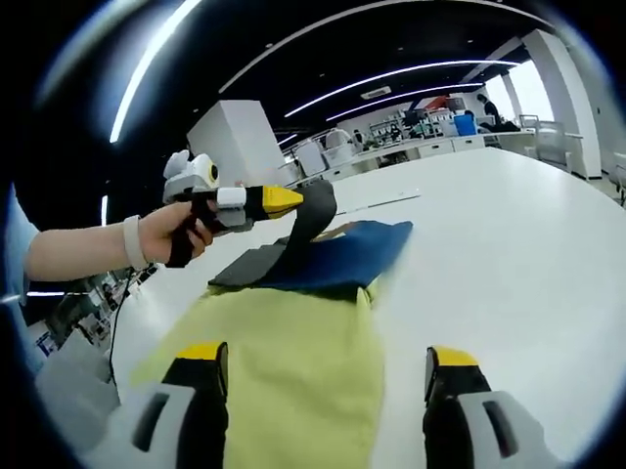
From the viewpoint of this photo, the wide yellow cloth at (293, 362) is 143 millimetres away.
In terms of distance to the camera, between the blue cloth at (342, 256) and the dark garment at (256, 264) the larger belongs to the dark garment.
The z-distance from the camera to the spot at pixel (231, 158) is 2500 millimetres.
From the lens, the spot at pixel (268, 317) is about 213 millimetres away.
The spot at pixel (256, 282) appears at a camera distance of 295 millimetres.
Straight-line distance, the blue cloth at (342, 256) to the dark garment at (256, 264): 182 millimetres.
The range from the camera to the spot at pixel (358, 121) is 5586 millimetres.
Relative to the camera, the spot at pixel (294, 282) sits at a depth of 251 millimetres.
